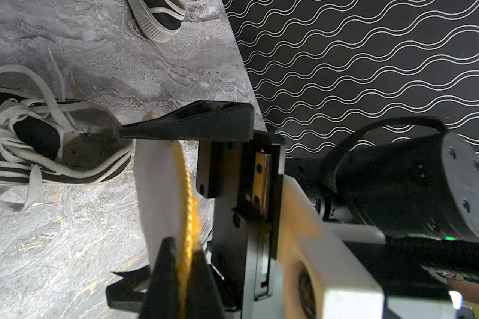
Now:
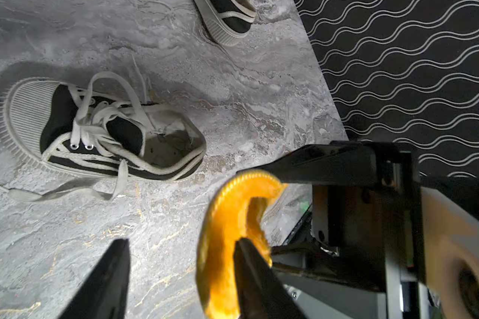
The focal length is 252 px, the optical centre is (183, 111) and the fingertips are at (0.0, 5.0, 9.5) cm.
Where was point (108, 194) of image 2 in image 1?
[19, 204]
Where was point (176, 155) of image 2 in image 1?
[103, 155]
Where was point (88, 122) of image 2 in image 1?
out of view
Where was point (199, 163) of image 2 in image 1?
[127, 162]
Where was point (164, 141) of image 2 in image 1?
[88, 141]
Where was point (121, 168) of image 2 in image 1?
[33, 174]
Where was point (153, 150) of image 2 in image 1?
[75, 151]
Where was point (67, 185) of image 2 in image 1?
out of view
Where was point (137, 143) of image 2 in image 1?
[53, 145]
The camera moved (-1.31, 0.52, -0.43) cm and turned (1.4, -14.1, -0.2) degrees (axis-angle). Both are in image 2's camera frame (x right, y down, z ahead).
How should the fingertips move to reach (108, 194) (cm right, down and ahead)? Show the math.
Same point in image 1: (19, 204)
Lens distortion: small
Corrected for the turn = (19, 204) rotated by (-1.4, 14.1, 0.2) degrees = (95, 200)
Parallax in x = 95 - 108 = -13 px
Pixels from centre = 95 - 183 = -88 px
Depth = (focal length * move right - pixels from centre * move ahead) / parallax = (252 * (-1.31) - (-88) * (-0.43)) / (-13) = (-330.12 - 37.84) / (-13) = -367.96 / (-13) = 28.3 cm
Right of the camera ~ -8.4 cm
Down from the camera ~ 8.7 cm
From the fingertips = (right, down, depth) - fingertips = (-8.4, 8.7, 28.3) - (0.0, 5.0, 9.5) = (-8.4, 3.7, 18.8) cm
Between the fingers? no
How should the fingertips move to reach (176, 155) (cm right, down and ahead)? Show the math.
Same point in image 1: (103, 155)
Lens distortion: small
Corrected for the turn = (103, 155) rotated by (-1.4, 14.1, 0.2) degrees = (167, 159)
Parallax in x = 167 - 176 = -9 px, too small to triangulate
Depth ~ 34.9 cm
Right of the camera ~ -0.9 cm
Down from the camera ~ 5.6 cm
From the fingertips = (right, down, depth) - fingertips = (-0.9, 5.6, 34.9) - (0.0, 5.0, 9.5) = (-0.9, 0.6, 25.4) cm
Between the fingers? no
